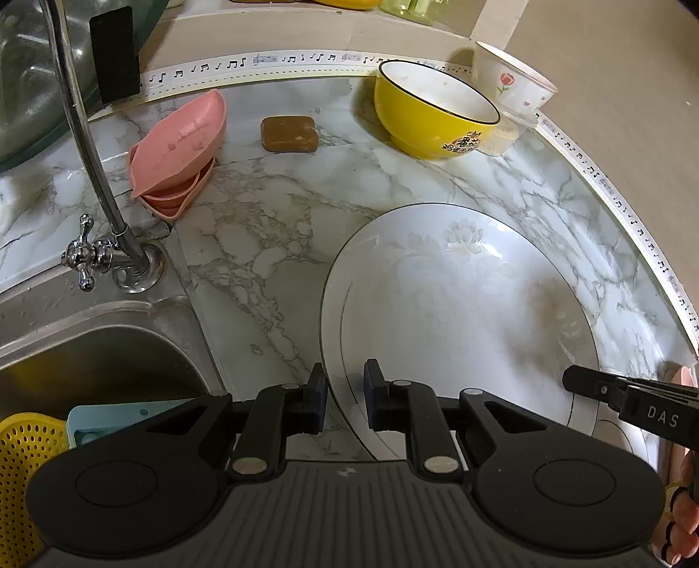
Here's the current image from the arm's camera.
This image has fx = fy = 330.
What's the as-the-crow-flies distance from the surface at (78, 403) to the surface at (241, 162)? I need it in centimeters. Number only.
25.2
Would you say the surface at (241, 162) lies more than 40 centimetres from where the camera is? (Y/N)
N.
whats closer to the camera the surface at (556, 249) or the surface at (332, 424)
surface at (332, 424)
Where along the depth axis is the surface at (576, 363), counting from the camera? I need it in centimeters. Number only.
18.7
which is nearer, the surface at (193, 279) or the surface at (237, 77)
surface at (193, 279)
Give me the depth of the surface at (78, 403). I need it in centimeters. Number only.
19.0
